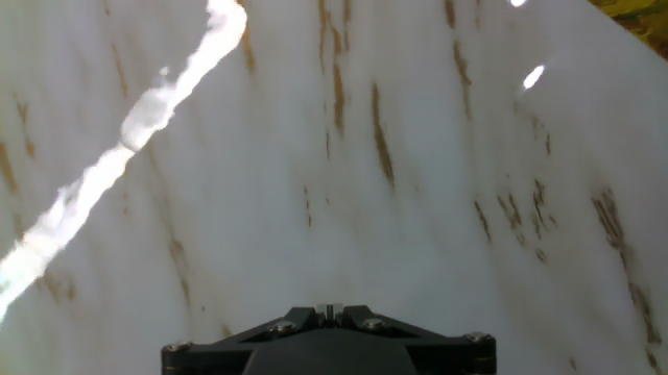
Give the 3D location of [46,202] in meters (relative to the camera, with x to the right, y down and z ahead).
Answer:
(-0.208, 0.014, 0.340)

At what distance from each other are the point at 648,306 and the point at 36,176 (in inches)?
16.53

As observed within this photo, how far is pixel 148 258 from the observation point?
0.330 meters

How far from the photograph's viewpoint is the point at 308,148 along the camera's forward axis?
1.044 feet

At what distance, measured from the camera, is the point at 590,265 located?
29.6cm

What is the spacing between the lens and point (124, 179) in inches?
13.12

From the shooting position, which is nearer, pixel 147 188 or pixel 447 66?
pixel 447 66

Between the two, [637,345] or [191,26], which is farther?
[191,26]

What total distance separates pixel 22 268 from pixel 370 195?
256 mm

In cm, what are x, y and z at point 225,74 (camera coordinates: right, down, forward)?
(-7.7, -7.5, 32.6)

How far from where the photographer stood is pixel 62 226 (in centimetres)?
33.8

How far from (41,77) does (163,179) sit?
0.119 metres

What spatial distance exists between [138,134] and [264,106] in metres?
0.092

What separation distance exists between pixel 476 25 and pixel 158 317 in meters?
0.291

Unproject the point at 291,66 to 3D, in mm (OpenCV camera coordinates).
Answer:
(-31, -80, 320)

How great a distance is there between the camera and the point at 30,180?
34.1 cm

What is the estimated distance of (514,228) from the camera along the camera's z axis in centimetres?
30.2

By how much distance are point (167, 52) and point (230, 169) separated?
93mm

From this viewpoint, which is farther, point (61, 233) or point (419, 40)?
point (61, 233)

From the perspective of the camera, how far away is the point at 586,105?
0.298 meters

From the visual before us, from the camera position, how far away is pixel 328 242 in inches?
12.43
